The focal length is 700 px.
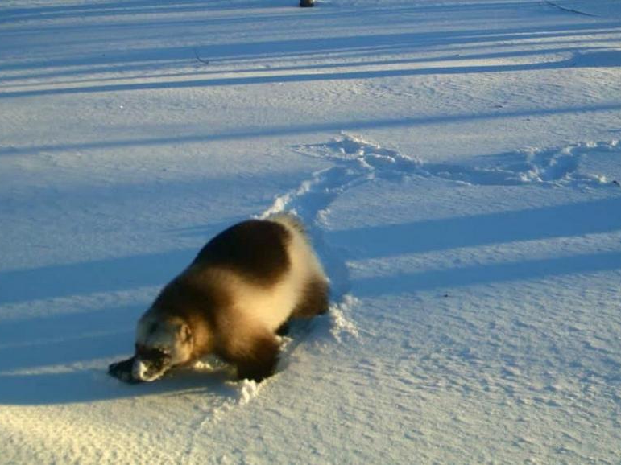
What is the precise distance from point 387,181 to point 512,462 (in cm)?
330

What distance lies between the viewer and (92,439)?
272 centimetres

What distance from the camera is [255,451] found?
2.66 metres

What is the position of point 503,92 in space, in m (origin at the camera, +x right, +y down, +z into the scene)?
(2.23, -1.62, 8.20)

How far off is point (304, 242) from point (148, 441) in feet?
5.25

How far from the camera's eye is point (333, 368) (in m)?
3.27

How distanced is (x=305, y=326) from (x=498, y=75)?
253 inches

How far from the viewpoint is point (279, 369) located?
3302 mm

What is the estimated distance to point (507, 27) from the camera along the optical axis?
1316 cm

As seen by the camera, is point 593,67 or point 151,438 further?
point 593,67

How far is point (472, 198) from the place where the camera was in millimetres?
5246

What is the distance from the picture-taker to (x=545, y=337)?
135 inches

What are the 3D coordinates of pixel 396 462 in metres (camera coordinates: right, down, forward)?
(0.31, 0.84, 2.57)

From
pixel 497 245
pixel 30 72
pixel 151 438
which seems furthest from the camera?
pixel 30 72

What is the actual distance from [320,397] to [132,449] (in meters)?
0.82

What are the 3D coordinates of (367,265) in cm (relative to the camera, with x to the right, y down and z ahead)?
(35, 20, 431)

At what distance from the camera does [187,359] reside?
3.17 metres

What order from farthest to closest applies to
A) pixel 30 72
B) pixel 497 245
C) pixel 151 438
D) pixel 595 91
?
1. pixel 30 72
2. pixel 595 91
3. pixel 497 245
4. pixel 151 438

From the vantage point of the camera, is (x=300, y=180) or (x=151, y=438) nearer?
(x=151, y=438)

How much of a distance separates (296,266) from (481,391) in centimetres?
120

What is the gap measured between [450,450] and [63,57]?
33.3 feet

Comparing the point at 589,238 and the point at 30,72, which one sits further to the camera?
the point at 30,72

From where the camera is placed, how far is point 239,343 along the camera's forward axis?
323 cm
